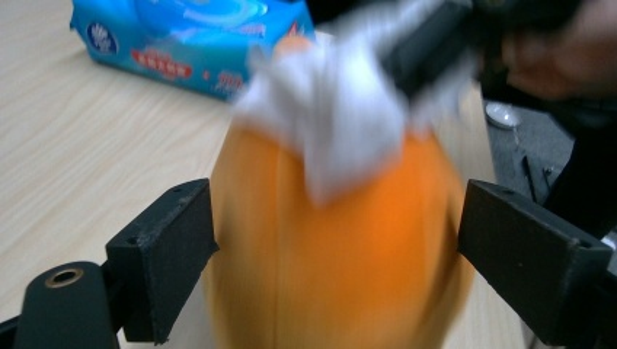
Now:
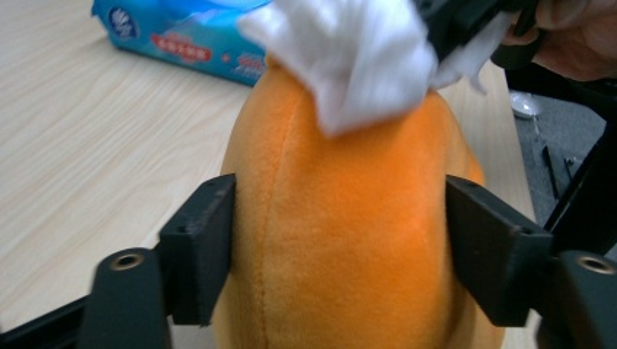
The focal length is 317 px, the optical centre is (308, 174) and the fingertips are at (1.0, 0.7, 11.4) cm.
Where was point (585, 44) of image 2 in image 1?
[554, 70]
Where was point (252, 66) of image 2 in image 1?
[232, 83]
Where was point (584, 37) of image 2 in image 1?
[552, 64]
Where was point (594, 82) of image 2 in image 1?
[564, 101]
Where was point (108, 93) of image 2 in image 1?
[85, 109]
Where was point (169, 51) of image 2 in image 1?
[149, 67]
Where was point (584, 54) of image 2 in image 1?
[553, 79]
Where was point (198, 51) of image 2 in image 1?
[178, 68]
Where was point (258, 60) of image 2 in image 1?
[238, 78]
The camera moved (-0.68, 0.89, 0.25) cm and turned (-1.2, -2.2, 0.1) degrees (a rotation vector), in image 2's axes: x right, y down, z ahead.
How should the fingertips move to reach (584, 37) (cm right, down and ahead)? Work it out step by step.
In image 1: (552, 64)
Lens distortion: small, but the point shifts too little to triangulate reliably
Depth by eye ≈ 16.1 cm
Right of the camera ≈ 14.1 cm
Down from the camera ≈ -7.1 cm
From the fingertips = (right, down, depth) - fingertips = (14.1, -7.1, 16.1) - (1.0, 0.7, 11.4) = (13.1, -7.8, 4.7) cm
Between the fingers? no
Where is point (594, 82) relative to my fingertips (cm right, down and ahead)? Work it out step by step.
In image 1: (564, 101)
Lens distortion: small
Without the rotation = (564, 101) rotated by (1.2, 2.2, -0.1) degrees = (586, 91)
Parallax in y = 91 - 82 = 9 px, too small to triangulate
Depth by eye ≈ 18.5 cm
Right of the camera ≈ 16.9 cm
Down from the camera ≈ -5.5 cm
From the fingertips = (right, down, depth) - fingertips = (16.9, -5.5, 18.5) - (1.0, 0.7, 11.4) = (15.9, -6.2, 7.1) cm
Between the fingers? no
